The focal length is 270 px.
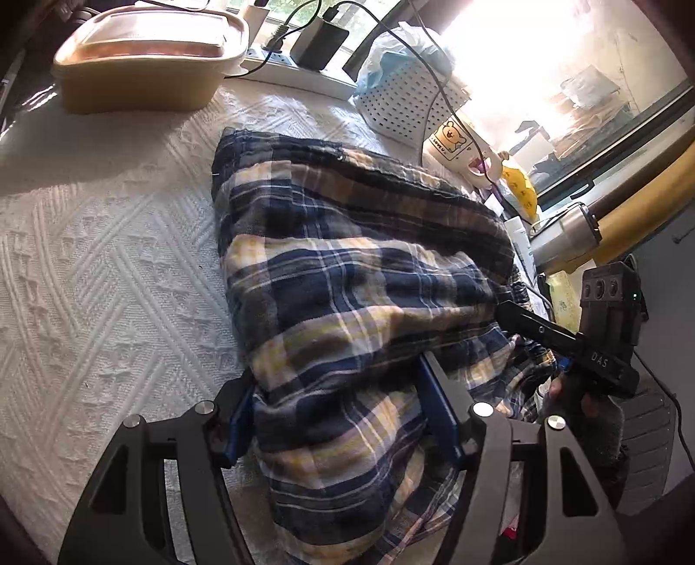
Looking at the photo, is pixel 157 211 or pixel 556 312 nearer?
pixel 157 211

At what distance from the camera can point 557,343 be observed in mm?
144

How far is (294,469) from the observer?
73mm

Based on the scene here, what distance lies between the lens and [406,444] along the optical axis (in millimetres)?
96

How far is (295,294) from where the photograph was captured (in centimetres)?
9.2

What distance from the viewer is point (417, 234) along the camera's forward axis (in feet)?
0.498

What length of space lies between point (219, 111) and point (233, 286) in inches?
7.34

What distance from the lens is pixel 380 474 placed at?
2.93 inches

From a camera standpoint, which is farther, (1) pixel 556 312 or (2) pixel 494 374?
(1) pixel 556 312

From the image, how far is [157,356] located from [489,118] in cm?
227.7

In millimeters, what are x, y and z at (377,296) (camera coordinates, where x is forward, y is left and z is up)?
(108, -13, -4)

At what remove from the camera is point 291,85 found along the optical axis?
0.801ft

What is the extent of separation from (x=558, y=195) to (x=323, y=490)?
112.5 cm

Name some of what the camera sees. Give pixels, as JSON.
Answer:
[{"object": "lidded beige container", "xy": [148, 57]}, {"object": "white knitted cloth", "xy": [109, 261]}]

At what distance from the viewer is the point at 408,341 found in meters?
0.110

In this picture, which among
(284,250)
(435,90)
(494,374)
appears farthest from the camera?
(435,90)

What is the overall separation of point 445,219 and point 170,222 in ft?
0.545

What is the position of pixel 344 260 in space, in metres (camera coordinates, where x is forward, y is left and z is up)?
(0.105, 0.000, 0.011)
